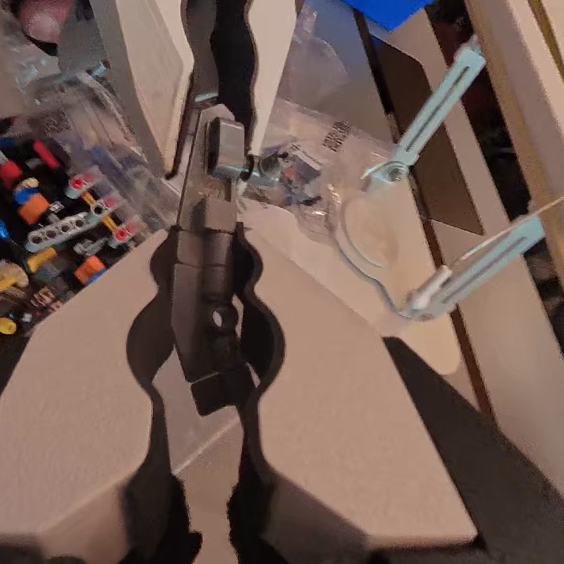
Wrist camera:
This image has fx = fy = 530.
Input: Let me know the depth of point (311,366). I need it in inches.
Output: roughly 3.5 inches
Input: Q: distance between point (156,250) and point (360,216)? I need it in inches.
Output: roughly 13.5 inches
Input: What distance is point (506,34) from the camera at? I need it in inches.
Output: roughly 12.8 inches
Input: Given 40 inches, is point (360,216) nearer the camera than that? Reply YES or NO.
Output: YES
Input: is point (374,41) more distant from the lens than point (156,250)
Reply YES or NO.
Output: YES
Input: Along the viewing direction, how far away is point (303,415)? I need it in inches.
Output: roughly 3.2 inches
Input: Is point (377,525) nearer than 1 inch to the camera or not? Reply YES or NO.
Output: NO
